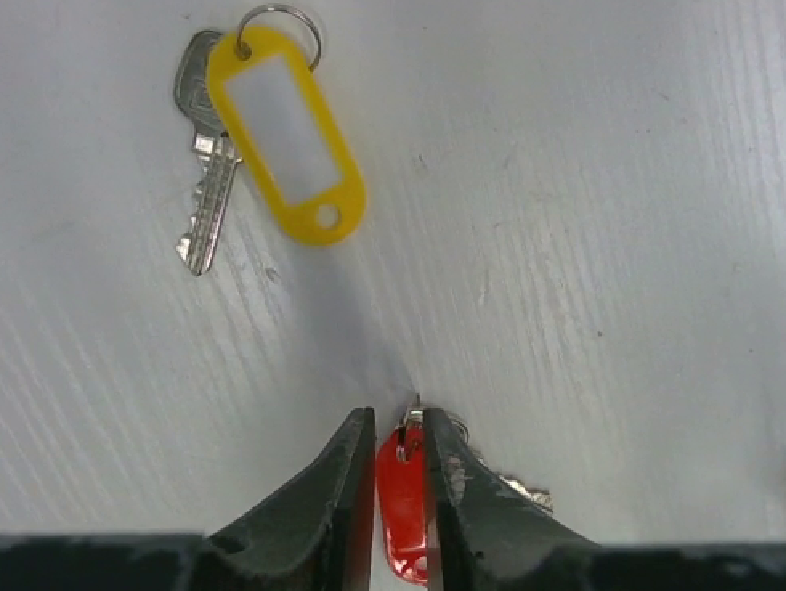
If the red tag at <398, 477> were pushed sideways until it fit snugly against the yellow tag at <265, 97>, which way would it travel in the photo, left or right?
left
After swapping the red tag at <398, 477> with the yellow tag at <265, 97>, is the yellow tag at <265, 97> on the right or left side of the red tag at <398, 477>, as seen by the camera?
right
